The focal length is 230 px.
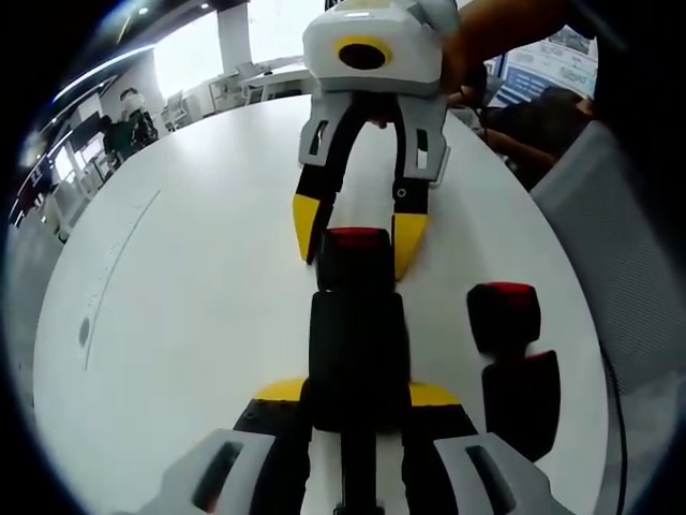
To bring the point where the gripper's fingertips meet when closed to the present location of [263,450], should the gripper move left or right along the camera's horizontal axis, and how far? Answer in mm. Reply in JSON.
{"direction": "left", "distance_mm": 31}

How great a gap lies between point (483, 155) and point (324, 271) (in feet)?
1.08

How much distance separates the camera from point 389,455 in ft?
0.33

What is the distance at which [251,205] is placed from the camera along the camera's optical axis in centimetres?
20.7

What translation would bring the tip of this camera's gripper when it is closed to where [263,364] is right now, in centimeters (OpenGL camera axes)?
(-6.1, 0.1, -1.3)

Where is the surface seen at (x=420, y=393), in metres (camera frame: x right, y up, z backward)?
(0.030, -0.054, -0.089)

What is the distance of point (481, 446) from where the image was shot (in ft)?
0.15

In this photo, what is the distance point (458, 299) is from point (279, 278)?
13.3 cm

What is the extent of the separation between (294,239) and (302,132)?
8.7 centimetres

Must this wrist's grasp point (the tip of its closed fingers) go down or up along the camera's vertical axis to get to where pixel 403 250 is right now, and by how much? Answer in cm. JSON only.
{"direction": "up", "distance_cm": 7.3}

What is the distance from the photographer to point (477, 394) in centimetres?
11.6

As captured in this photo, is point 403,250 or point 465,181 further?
point 465,181

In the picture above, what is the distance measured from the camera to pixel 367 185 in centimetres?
22.1

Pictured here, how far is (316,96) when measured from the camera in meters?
0.12

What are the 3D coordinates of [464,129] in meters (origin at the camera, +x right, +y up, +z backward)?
(0.219, 0.287, -0.344)

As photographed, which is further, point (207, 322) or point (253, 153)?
point (253, 153)

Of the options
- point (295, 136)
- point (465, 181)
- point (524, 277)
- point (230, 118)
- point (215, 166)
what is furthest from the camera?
point (230, 118)

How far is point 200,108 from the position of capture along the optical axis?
247.0 centimetres

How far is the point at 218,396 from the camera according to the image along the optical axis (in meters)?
0.11

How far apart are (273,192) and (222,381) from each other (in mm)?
185

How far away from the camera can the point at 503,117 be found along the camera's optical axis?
505 mm

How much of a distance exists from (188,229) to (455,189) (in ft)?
0.98

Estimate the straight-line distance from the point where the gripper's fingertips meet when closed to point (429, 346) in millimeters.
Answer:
51

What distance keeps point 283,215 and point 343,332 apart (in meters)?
0.14

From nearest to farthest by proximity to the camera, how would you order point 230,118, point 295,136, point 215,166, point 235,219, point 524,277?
point 524,277, point 235,219, point 215,166, point 295,136, point 230,118

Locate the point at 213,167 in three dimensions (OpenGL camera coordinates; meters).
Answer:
(-0.207, 0.157, -0.262)

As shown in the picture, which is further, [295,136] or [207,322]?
[295,136]
